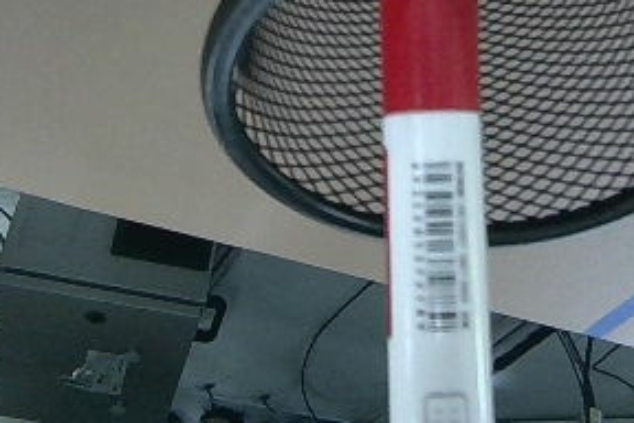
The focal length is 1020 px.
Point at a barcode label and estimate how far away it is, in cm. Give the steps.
Location: (439, 181)
Opposite edges: (436, 164), (443, 331)
Span in pixels = √((443 - 436)² + (331 - 164)²) = 167 px
Real span ≈ 2.3 cm
Distance = focal length × real span / span in pixels = 1020 × 2.3 / 167 = 14.0 cm
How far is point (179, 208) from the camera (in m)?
0.378
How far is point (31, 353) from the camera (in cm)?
161.6
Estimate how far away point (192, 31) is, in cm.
30.8
